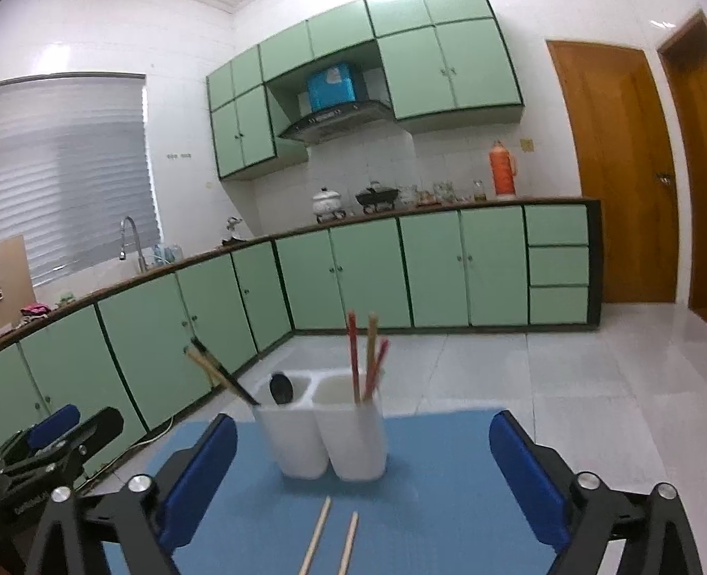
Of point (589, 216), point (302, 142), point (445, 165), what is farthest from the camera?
point (302, 142)

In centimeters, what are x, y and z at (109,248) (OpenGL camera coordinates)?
(-152.6, 29.5, -158.6)

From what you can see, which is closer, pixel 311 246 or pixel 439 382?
pixel 439 382

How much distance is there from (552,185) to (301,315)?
2.062 metres

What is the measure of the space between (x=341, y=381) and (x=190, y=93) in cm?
286.8

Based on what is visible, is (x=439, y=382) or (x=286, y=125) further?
(x=286, y=125)

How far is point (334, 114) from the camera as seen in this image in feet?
6.267

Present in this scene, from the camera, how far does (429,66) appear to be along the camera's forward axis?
1.586 metres

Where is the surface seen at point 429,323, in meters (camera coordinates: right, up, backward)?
(0.476, -0.222, -1.964)

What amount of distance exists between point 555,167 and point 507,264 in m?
0.922

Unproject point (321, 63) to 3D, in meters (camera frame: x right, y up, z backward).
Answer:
(-0.237, 1.630, -1.910)

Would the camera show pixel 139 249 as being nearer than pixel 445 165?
Yes

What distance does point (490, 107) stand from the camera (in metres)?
1.541

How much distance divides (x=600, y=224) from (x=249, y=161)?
7.941 feet

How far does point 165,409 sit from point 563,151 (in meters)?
2.911

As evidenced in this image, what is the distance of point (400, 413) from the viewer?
4.094 feet

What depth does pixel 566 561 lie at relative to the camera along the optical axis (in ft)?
0.117

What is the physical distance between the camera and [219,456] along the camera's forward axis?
0.302 ft

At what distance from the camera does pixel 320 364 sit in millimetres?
1846

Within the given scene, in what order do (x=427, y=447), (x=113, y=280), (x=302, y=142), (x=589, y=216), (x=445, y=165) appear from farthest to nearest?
(x=302, y=142)
(x=445, y=165)
(x=113, y=280)
(x=589, y=216)
(x=427, y=447)

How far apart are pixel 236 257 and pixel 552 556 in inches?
80.85

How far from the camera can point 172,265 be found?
1504 mm

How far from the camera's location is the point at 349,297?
2.155 meters
